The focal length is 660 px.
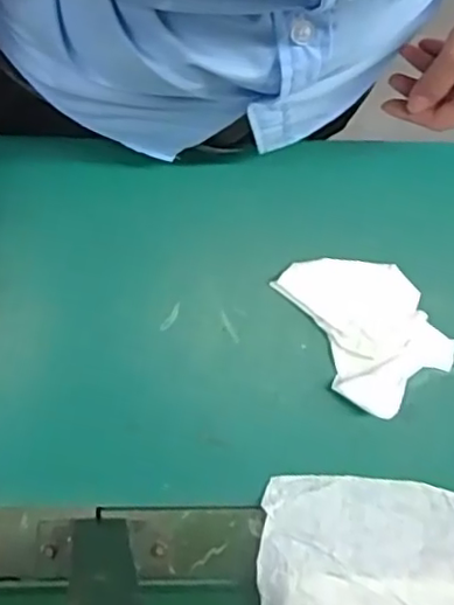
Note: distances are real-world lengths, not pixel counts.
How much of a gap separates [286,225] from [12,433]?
0.948 feet

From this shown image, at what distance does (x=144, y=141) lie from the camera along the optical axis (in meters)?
0.503

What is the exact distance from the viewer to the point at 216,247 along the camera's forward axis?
58.5 centimetres

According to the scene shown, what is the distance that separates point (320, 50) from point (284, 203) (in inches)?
10.97

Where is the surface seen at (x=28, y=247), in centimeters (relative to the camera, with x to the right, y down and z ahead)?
(-17.2, -4.8, 55.6)

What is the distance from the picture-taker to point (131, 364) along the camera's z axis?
56.6 centimetres

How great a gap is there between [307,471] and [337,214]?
0.699 ft

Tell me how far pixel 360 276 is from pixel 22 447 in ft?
1.030

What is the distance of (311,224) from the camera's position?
598 millimetres

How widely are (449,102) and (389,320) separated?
0.636 feet

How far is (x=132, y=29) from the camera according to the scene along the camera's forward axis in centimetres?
31.0

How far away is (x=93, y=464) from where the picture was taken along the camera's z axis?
552mm

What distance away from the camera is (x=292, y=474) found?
0.579 meters

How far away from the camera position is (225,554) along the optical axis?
1.867 feet

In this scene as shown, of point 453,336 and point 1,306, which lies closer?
point 1,306

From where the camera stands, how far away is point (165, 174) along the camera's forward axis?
0.570 metres

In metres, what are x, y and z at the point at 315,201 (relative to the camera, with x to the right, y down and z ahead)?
(0.078, -0.093, 0.599)

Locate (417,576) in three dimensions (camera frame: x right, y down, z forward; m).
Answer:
(0.137, 0.196, 0.581)

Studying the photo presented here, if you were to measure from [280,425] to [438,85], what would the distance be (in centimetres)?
29.4
